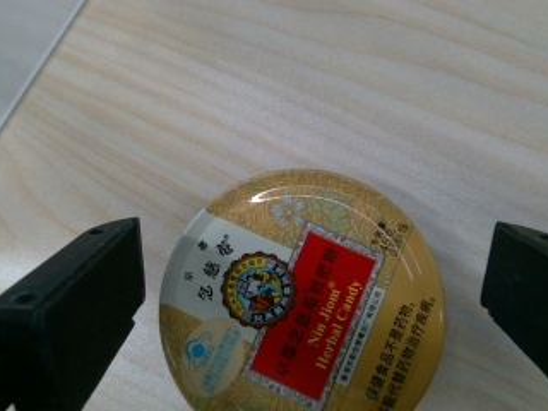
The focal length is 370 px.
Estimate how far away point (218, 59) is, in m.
0.124
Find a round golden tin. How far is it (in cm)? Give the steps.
Pixel: (302, 302)
Edges: (163, 288), (441, 291)
Span in the image = √((441 - 163)² + (291 - 288)²) = 278 px
Physical span ≈ 6.8 cm
Distance = focal length × physical span / span in the image = 370 × 6.8 / 278 = 9.1 cm
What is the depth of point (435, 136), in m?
0.118
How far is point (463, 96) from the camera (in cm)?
12.0
